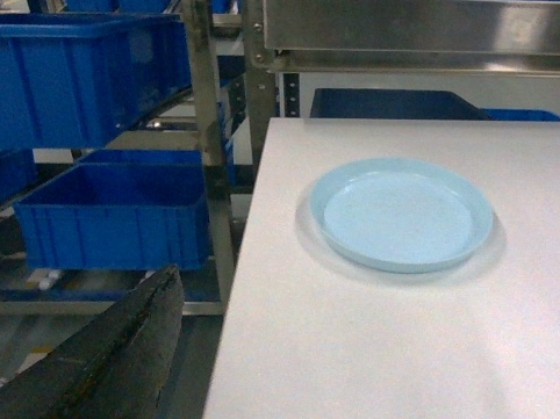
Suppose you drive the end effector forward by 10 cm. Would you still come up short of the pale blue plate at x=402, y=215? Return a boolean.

True

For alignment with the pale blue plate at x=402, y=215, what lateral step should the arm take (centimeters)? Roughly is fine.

I'd say 6 cm to the right.

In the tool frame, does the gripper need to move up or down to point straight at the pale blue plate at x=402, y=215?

Shift down.

